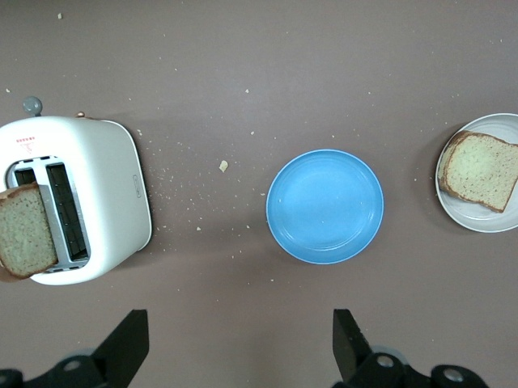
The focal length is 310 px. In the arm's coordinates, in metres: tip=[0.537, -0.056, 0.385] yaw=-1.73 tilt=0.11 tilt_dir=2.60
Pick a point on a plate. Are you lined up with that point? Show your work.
Plate: pixel (324, 201)
Where the gripper would land: (264, 191)
Error right in the picture ~ 0.104 m
Error up in the picture ~ -0.020 m
Picture right, in the arm's axes = (cos(yaw), sin(yaw)) = (cos(-1.73), sin(-1.73)) = (-0.159, -0.987)
Picture up, in the arm's axes = (-sin(yaw), cos(yaw)) = (0.987, -0.159)
Move = error right * picture right + error up * picture up = 0.104 * (-0.159, -0.987) + (-0.020) * (0.987, -0.159) = (-0.036, -0.099) m
New position = tip + move = (0.537, -0.056) + (-0.036, -0.099) = (0.501, -0.155) m
Length of the move = sqrt((-0.036)**2 + (-0.099)**2) = 0.105 m
Lined up (within 0.02 m)? 0.105 >= 0.02, so no
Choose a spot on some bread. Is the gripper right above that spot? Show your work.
Bread: pixel (27, 250)
Where the gripper would land: (264, 191)
Error right in the picture ~ -0.280 m
Error up in the picture ~ -0.036 m
Picture right, in the arm's axes = (cos(yaw), sin(yaw)) = (cos(-1.73), sin(-1.73)) = (-0.159, -0.987)
Picture up, in the arm's axes = (-sin(yaw), cos(yaw)) = (0.987, -0.159)
Move = error right * picture right + error up * picture up = -0.280 * (-0.159, -0.987) + (-0.036) * (0.987, -0.159) = (0.009, 0.282) m
New position = tip + move = (0.537, -0.056) + (0.009, 0.282) = (0.546, 0.226) m
Length of the move = sqrt(0.009**2 + 0.282**2) = 0.282 m
Lined up (within 0.02 m)? 0.282 >= 0.02, so no
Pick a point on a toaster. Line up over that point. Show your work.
Toaster: pixel (83, 163)
Where the gripper would land: (264, 191)
Error right in the picture ~ -0.221 m
Error up in the picture ~ 0.065 m
Picture right, in the arm's axes = (cos(yaw), sin(yaw)) = (cos(-1.73), sin(-1.73)) = (-0.159, -0.987)
Picture up, in the arm's axes = (-sin(yaw), cos(yaw)) = (0.987, -0.159)
Move = error right * picture right + error up * picture up = -0.221 * (-0.159, -0.987) + 0.065 * (0.987, -0.159) = (0.099, 0.208) m
New position = tip + move = (0.537, -0.056) + (0.099, 0.208) = (0.636, 0.152) m
Length of the move = sqrt(0.099**2 + 0.208**2) = 0.230 m
Lined up already (within 0.02 m)? 0.230 >= 0.02, so no
